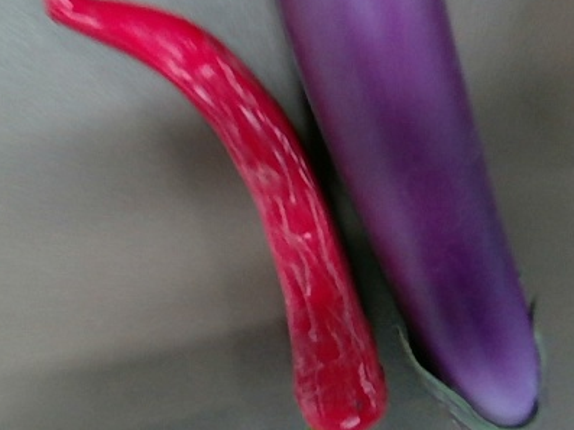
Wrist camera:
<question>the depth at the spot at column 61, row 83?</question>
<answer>It's roughly 0.161 meters from the lens.</answer>
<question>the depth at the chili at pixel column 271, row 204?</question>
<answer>It's roughly 0.160 meters from the lens.</answer>
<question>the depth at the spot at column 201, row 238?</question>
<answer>It's roughly 0.178 meters from the lens.</answer>
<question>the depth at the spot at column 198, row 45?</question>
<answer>It's roughly 0.155 meters from the lens.</answer>
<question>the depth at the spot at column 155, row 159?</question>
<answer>It's roughly 0.170 meters from the lens.</answer>
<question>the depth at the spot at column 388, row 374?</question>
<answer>It's roughly 0.200 meters from the lens.</answer>
